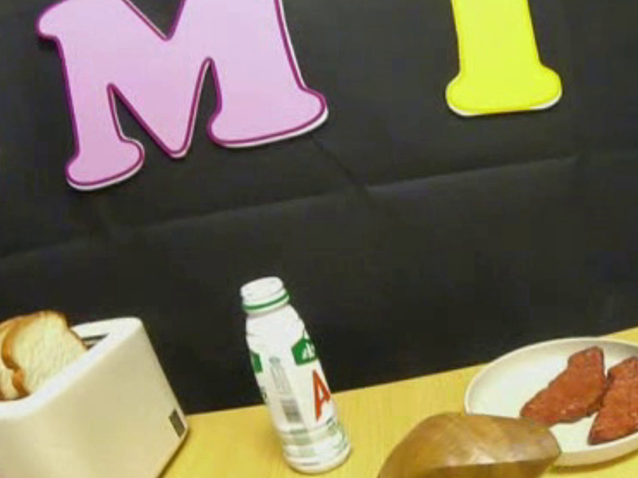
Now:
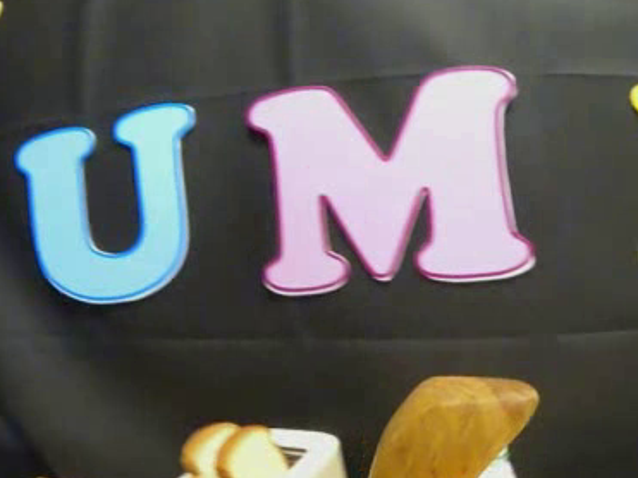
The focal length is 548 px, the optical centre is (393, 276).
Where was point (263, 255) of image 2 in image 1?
[63, 155]
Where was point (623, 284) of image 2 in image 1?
[431, 128]
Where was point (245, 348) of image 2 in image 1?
[59, 253]
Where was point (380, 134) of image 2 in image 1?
[161, 17]
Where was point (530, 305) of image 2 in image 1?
[334, 160]
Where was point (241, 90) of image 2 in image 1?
[31, 5]
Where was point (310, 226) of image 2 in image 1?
[102, 116]
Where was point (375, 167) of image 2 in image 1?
[158, 48]
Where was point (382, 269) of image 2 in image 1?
[176, 145]
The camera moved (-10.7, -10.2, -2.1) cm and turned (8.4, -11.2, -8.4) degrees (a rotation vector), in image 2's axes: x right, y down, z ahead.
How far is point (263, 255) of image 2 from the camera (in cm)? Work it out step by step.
Same point in image 1: (63, 155)
Lens distortion: too large to triangulate
Depth: about 71.2 cm
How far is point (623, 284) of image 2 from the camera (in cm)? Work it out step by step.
Same point in image 1: (431, 128)
Lens distortion: too large to triangulate
Depth: about 67.4 cm
